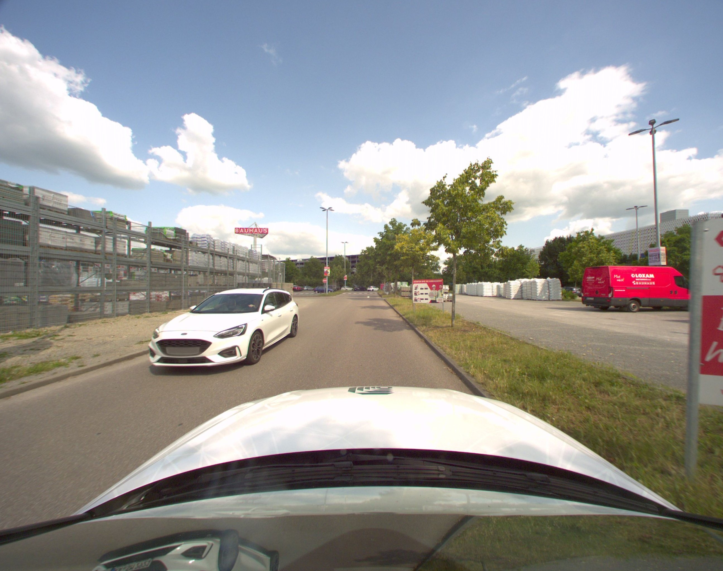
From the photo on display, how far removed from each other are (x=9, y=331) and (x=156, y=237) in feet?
24.2

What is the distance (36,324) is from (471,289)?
4181 cm

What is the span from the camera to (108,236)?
10663 mm

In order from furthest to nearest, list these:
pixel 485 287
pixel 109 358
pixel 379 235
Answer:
pixel 485 287 → pixel 379 235 → pixel 109 358

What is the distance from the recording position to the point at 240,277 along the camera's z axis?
2311 centimetres

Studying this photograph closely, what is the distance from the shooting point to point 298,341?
747 cm

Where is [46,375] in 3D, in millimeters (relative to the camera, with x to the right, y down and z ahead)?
(-5248, 1486, 4437)

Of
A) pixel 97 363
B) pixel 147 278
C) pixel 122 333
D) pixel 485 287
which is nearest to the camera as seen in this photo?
pixel 97 363

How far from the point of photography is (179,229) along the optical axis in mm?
15929

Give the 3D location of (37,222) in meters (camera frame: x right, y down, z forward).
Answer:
(-10.14, -1.87, 8.33)

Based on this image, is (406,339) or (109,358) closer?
(109,358)

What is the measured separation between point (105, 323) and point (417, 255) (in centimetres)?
1359

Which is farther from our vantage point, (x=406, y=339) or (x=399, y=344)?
(x=406, y=339)

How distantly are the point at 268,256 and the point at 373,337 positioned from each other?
22407 mm

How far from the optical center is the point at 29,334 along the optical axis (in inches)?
301

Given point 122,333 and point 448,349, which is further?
point 122,333

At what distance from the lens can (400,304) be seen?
18598 mm

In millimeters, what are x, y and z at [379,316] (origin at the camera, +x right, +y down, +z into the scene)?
(631, 1571, 13392)

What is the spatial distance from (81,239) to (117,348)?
659 centimetres

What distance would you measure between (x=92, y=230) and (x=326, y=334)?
37.7 feet

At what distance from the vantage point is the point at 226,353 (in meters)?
4.92

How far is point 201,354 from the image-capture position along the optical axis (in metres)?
4.93

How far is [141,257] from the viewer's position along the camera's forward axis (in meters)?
13.5
